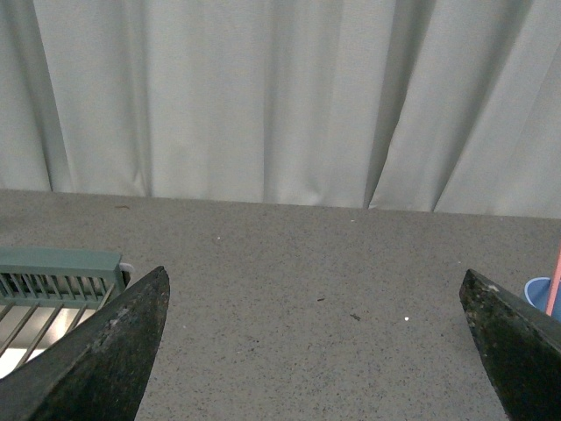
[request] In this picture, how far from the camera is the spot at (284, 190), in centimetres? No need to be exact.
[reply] ~65 centimetres
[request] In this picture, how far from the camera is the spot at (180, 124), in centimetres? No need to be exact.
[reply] ~58 centimetres
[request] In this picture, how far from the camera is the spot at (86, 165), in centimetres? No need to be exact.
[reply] ~62 centimetres
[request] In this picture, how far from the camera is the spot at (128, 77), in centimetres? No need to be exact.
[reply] ~55 centimetres
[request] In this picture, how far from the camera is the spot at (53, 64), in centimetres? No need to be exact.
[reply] ~52 centimetres
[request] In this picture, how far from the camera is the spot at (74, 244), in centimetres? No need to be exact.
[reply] ~53 centimetres
